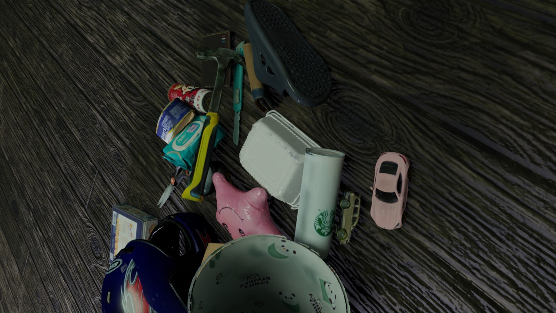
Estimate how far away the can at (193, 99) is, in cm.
92.9
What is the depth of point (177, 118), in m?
0.903
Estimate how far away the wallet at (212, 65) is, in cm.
90.0
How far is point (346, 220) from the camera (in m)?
0.647
